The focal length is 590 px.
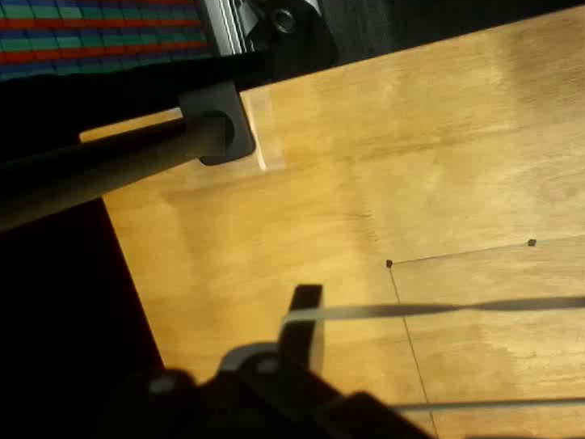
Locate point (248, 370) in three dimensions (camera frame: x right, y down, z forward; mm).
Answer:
(-8, 29, 115)

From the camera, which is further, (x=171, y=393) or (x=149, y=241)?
(x=149, y=241)

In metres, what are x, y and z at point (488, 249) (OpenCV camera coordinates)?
(0.136, 0.021, 0.399)

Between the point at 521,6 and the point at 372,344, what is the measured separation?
2.608 ft

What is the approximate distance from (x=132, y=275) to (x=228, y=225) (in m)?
0.105

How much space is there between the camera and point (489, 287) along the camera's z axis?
408mm

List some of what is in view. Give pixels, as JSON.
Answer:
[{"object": "band", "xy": [546, 304]}]

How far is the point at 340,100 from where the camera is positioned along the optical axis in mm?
408

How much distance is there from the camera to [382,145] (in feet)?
1.333

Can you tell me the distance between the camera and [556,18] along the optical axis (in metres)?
0.341

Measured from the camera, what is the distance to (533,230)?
0.384 metres

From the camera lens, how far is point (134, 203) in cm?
50.0

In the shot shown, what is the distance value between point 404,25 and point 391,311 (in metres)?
0.783

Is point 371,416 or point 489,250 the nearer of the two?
point 371,416

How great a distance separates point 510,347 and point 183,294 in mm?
266

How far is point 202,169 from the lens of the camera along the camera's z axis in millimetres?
467

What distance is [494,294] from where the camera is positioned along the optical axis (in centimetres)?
40.8
